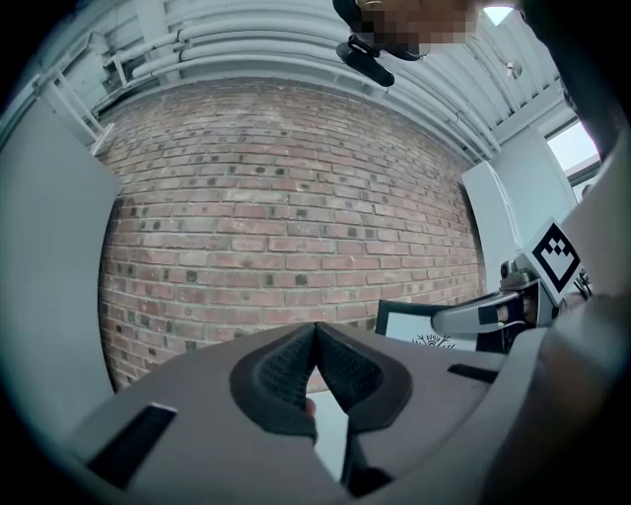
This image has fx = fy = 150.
Estimate depth: the surface at (346, 235). Measure in centimetres.
57.7 cm
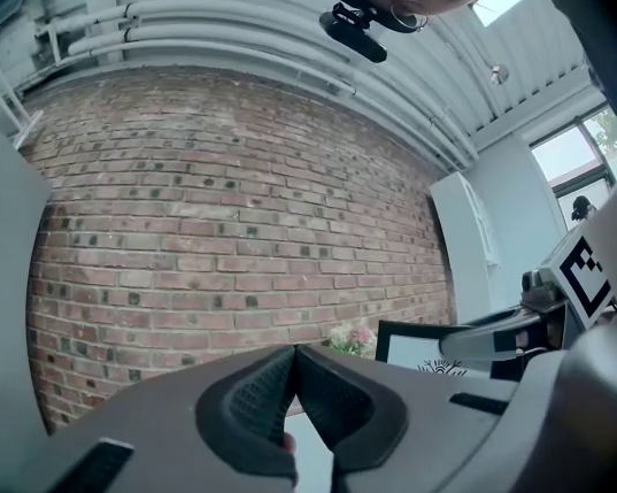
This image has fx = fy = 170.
Estimate depth: the surface at (268, 290). Measure in centimetres.
56.3 cm
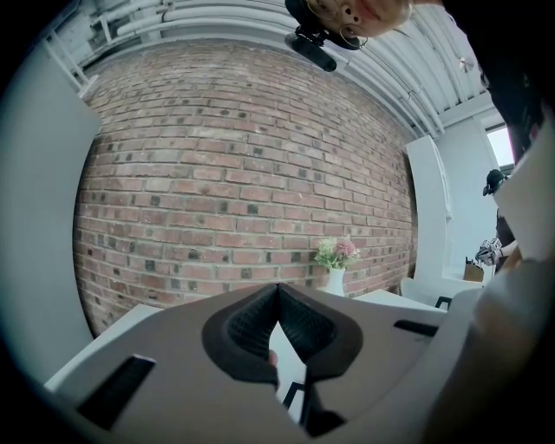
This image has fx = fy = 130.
Estimate depth: the surface at (283, 170). Measure in centimetres.
53.5 cm
